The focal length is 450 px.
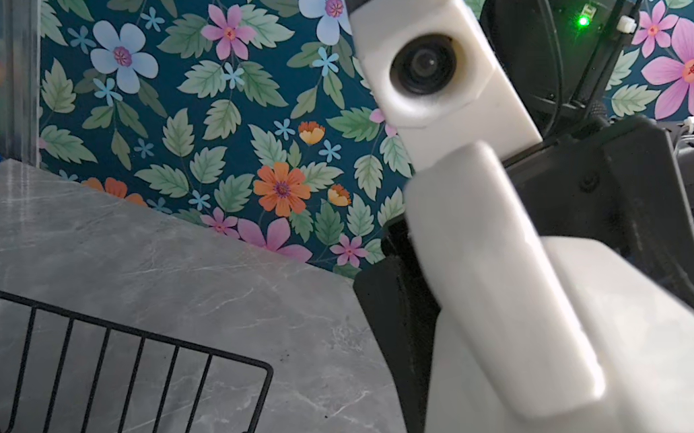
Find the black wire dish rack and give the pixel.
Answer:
(93,327)

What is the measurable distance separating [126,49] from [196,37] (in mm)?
99

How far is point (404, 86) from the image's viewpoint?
14.2cm

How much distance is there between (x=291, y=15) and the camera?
645 millimetres

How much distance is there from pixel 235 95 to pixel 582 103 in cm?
56.1

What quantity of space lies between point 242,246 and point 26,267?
0.241 m

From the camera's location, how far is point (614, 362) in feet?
0.195

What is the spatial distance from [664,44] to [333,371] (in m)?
0.610

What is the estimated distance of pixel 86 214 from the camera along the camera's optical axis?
675mm

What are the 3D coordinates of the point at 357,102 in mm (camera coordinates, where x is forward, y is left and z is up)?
(680, -22, 154)

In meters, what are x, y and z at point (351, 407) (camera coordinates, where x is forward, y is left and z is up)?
(0.520, -0.008, -0.208)

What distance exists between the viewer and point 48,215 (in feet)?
2.137

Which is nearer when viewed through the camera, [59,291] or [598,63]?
[598,63]

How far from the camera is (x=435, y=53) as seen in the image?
138mm

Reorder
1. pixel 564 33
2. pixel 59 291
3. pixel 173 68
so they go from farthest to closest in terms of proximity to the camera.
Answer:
pixel 173 68
pixel 59 291
pixel 564 33

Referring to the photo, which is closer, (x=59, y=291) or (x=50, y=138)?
(x=59, y=291)

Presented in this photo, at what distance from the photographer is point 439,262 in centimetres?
6.7

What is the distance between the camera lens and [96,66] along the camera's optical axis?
720 millimetres
